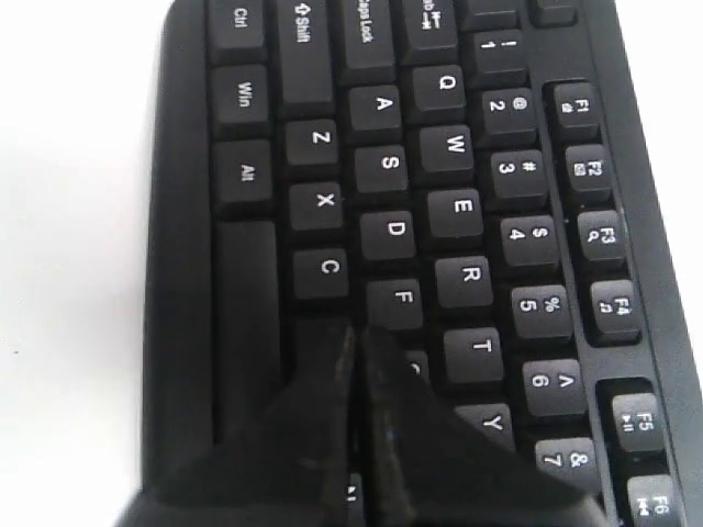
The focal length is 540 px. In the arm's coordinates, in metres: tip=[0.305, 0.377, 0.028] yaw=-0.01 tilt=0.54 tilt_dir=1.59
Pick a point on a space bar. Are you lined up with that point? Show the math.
Space bar: pixel (247, 340)
Going straight down, the gripper lands at: (356, 386)
Offset right in the picture ≈ -0.029 m
Offset up in the picture ≈ 0.011 m
Picture right, in the arm's axes = (cos(yaw), sin(yaw)) = (cos(-0.01), sin(-0.01)) = (1.000, -0.010)
Picture up, in the arm's axes = (-sin(yaw), cos(yaw)) = (0.010, 1.000)
Move = offset right × picture right + offset up × picture up = -0.029 × (1.000, -0.010) + 0.011 × (0.010, 1.000) = (-0.029, 0.011) m
Goal = tip + move = (0.305, 0.377) + (-0.029, 0.011) = (0.276, 0.388) m
Length of the move = √((-0.029)² + 0.011²) = 0.031 m
Lined up (within 0.02 m)? 0.031 ≥ 0.02, so no
